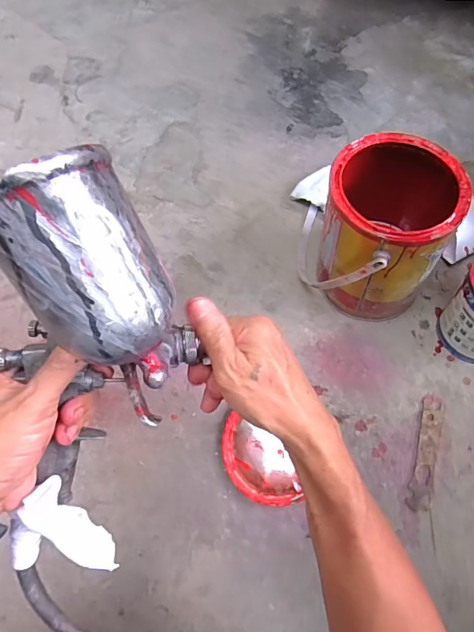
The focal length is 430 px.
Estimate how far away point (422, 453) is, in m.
0.581
